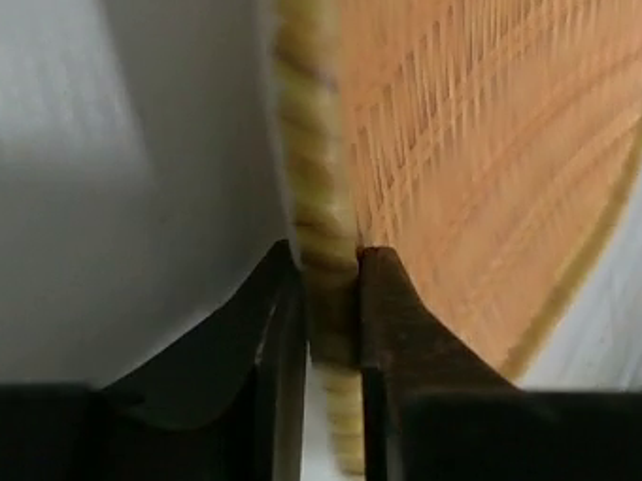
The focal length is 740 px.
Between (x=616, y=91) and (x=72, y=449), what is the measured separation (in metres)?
0.259

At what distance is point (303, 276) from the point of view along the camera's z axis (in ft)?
0.428

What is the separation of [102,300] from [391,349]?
2.28 inches

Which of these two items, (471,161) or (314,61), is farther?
(471,161)

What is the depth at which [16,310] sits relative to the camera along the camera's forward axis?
11.5cm

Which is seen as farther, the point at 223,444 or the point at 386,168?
the point at 386,168

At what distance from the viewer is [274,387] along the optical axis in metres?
0.097

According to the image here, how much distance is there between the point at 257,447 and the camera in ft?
0.280

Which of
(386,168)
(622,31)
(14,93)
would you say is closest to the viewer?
(14,93)

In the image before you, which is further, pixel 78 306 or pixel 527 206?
pixel 527 206

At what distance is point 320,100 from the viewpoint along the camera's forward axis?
0.399 feet

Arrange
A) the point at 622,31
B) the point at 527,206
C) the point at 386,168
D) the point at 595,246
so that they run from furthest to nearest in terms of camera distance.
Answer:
the point at 595,246 > the point at 622,31 > the point at 527,206 > the point at 386,168

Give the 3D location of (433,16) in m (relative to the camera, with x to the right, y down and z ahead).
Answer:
(0.025, -0.049, 0.158)

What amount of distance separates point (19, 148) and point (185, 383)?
49 mm

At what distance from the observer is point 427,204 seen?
0.585ft

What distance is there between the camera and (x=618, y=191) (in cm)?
29.1

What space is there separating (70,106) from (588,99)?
0.609ft

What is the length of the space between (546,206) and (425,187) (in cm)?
8.1

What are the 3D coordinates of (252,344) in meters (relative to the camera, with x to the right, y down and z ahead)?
(-0.008, 0.013, 0.094)

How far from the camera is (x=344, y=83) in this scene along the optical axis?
0.138m

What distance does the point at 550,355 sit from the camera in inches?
13.14

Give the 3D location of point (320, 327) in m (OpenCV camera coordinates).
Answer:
(0.000, 0.015, 0.134)

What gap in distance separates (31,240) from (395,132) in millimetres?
78
